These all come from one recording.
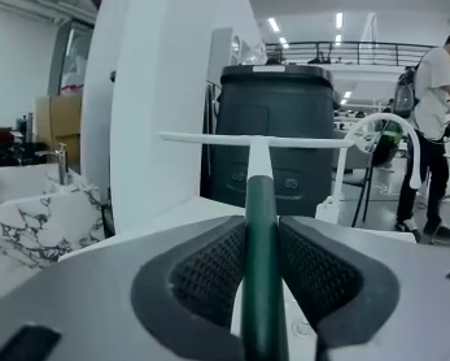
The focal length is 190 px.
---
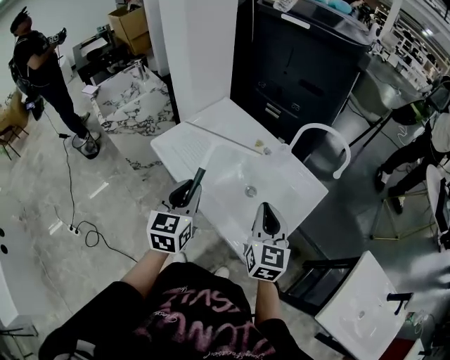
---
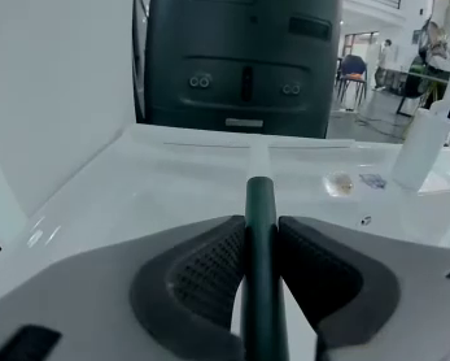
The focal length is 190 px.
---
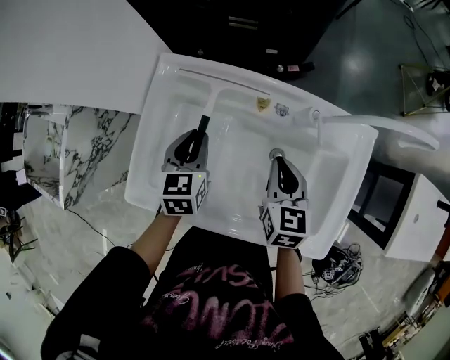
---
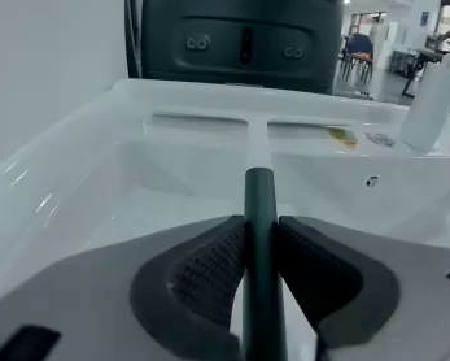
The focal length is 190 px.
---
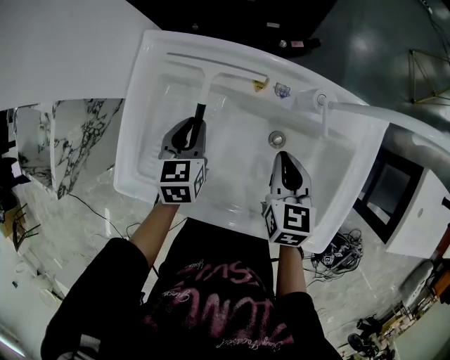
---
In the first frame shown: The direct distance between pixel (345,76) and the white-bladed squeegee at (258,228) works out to 664 cm.
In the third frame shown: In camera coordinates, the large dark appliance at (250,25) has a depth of 34 cm.
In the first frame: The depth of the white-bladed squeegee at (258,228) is 12 cm.
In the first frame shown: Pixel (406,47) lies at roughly 317 cm from the camera.
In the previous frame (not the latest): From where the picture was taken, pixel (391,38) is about 306 cm away.
